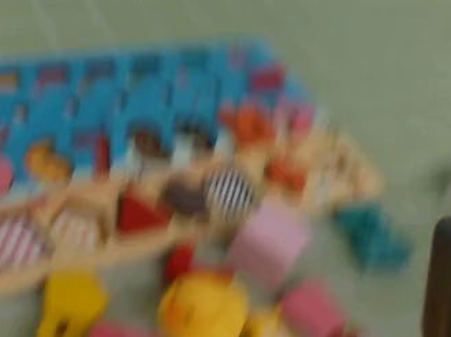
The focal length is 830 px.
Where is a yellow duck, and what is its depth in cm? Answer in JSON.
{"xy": [205, 307], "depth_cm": 43.8}
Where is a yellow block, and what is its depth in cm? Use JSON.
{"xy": [74, 298], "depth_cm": 43.6}
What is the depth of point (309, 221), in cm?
55.9
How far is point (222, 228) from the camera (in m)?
0.522
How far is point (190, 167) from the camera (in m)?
0.558
